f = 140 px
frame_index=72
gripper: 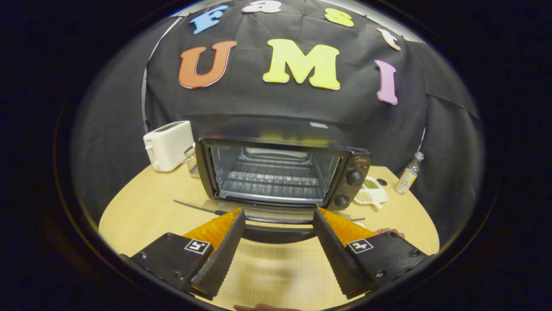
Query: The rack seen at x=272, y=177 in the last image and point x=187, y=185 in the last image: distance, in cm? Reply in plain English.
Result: Straight line: 27.0 centimetres.
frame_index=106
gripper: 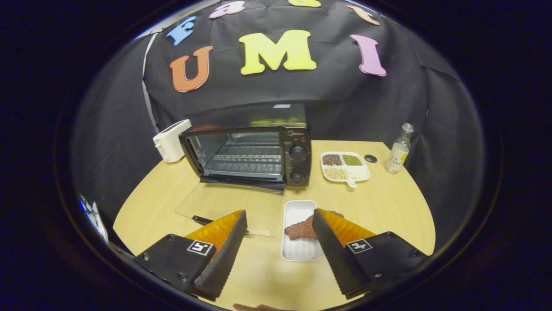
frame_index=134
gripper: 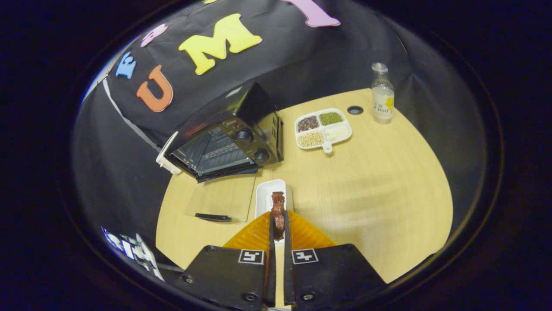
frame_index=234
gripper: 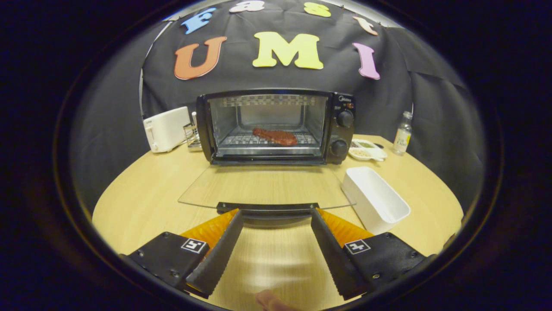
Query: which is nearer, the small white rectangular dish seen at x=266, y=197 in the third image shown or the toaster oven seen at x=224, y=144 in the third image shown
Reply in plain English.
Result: Closer: the small white rectangular dish
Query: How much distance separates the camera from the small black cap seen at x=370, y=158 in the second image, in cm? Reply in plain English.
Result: It's roughly 43.7 centimetres from the lens.
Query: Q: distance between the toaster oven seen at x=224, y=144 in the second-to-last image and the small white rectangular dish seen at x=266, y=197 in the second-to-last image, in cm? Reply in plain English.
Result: Close to 30.7 centimetres.
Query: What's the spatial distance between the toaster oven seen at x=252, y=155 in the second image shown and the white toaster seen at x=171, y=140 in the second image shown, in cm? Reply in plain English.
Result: About 39.8 centimetres.
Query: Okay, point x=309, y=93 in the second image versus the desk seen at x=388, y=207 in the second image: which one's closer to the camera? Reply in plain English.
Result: The desk seen at x=388, y=207 in the second image, it seems.
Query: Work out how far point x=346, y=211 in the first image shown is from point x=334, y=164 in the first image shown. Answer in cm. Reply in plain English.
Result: 17.7 centimetres or so.
